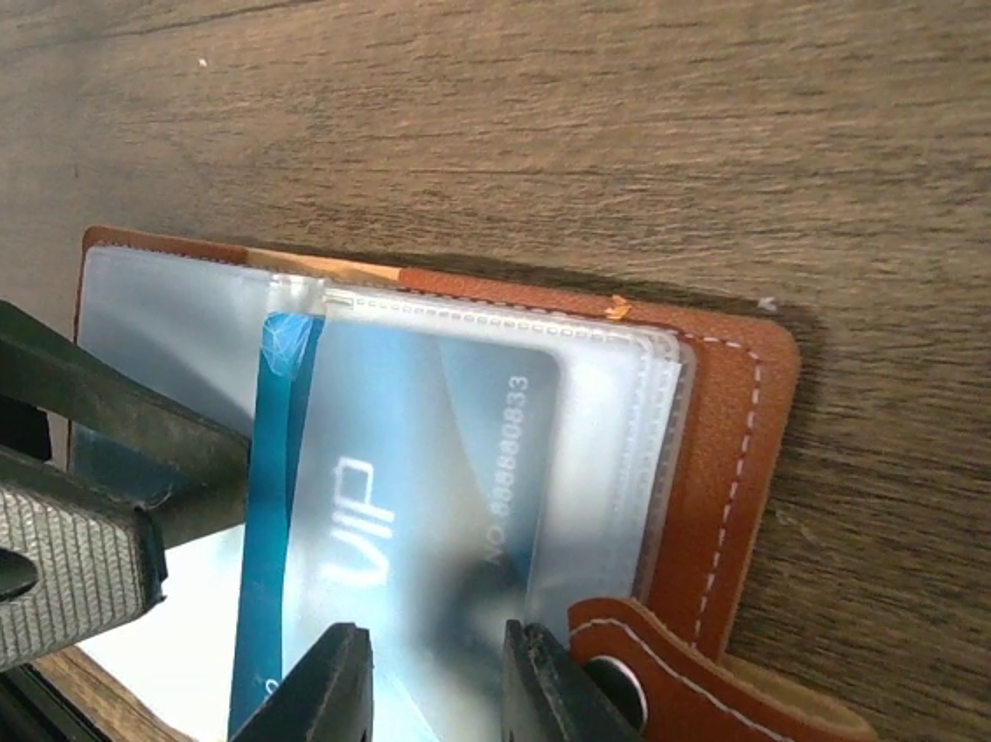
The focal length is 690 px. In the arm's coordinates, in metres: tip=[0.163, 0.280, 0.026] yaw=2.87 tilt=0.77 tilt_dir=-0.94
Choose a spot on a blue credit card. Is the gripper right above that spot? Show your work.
Blue credit card: at (401, 445)
Spot straight below the gripper: (464, 654)
Gap right in the image ≈ -0.009 m
Gap up in the image ≈ 0.031 m
Image right, in the arm's axes = (cos(yaw), sin(yaw)) = (cos(2.87), sin(2.87)) = (-0.963, 0.268)
Image up, in the arm's axes = (-sin(yaw), cos(yaw)) = (-0.268, -0.963)
Move = gap right × image right + gap up × image up = -0.009 × (-0.963, 0.268) + 0.031 × (-0.268, -0.963) = (0.000, -0.032) m
Goal = tip + move = (0.163, 0.280) + (0.000, -0.032) = (0.163, 0.248) m
Distance to move = √(0.000² + (-0.032)²) = 0.032 m
Lined up (within 0.02 m)? 0.032 ≥ 0.02, so no
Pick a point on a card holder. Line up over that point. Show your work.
Card holder: at (748, 363)
Spot straight below the gripper: (464, 654)
Gap right in the image ≈ 0.038 m
Gap up in the image ≈ 0.041 m
Image right, in the arm's axes = (cos(yaw), sin(yaw)) = (cos(2.87), sin(2.87)) = (-0.963, 0.268)
Image up, in the arm's axes = (-sin(yaw), cos(yaw)) = (-0.268, -0.963)
Move = gap right × image right + gap up × image up = 0.038 × (-0.963, 0.268) + 0.041 × (-0.268, -0.963) = (-0.048, -0.029) m
Goal = tip + move = (0.163, 0.280) + (-0.048, -0.029) = (0.115, 0.251) m
Distance to move = √((-0.048)² + (-0.029)²) = 0.056 m
Lined up already (within 0.02 m)? 0.056 ≥ 0.02, so no
